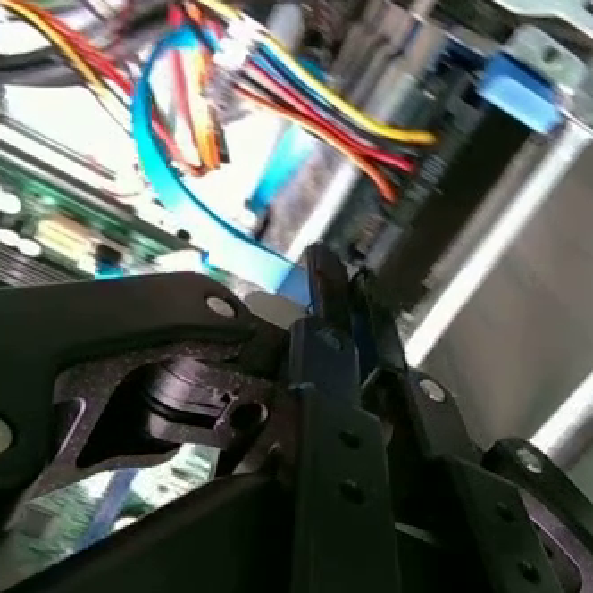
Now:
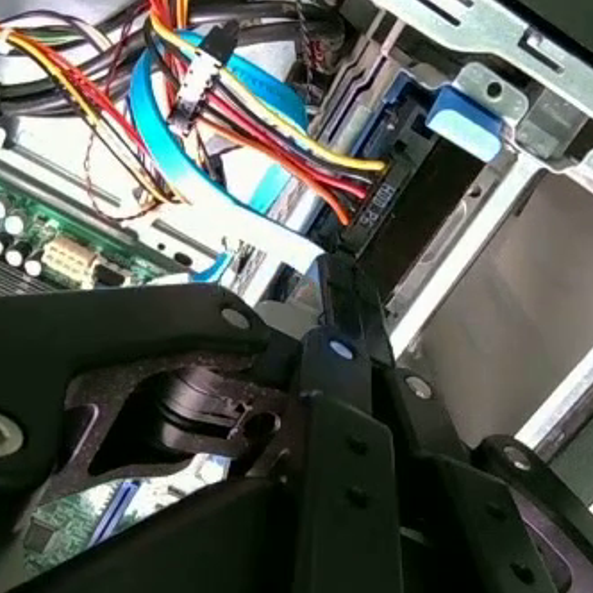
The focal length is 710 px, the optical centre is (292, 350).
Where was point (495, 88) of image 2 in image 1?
[552, 54]
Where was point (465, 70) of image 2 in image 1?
[518, 34]
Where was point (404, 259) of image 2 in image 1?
[446, 236]
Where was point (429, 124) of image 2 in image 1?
[482, 92]
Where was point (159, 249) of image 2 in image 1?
[160, 225]
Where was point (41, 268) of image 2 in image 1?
[36, 247]
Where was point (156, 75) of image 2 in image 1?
[186, 42]
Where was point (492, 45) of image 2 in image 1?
[555, 7]
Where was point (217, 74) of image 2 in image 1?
[259, 40]
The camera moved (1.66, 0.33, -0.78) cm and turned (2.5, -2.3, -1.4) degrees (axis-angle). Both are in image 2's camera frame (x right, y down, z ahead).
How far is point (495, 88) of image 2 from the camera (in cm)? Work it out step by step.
Match in image 1: (552, 54)
Lens distortion: small
Without the rotation = (552, 54) rotated by (-2.5, 2.3, 1.4) degrees = (587, 92)
Shift in x = 587 − 495 = 92 px
Pixels from centre = 587 − 292 = 295 px
Depth = (focal length × move right − pixels from centre × move ahead) / shift = (710 × 1.66 − 295 × (-0.78)) / 92 = (1178.6 − (-230.1)) / 92 = 1408.7 / 92 = 15.3 cm
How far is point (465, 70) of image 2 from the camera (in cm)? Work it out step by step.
Match in image 1: (518, 34)
Lens distortion: small
Without the rotation = (518, 34) rotated by (-2.5, 2.3, 1.4) degrees = (553, 72)
Shift in x = 553 − 465 = 88 px
Pixels from centre = 553 − 292 = 261 px
Depth = (focal length × move right − pixels from centre × move ahead) / shift = (710 × 1.66 − 261 × (-0.78)) / 88 = (1178.6 − (-203.58)) / 88 = 1382.18 / 88 = 15.7 cm
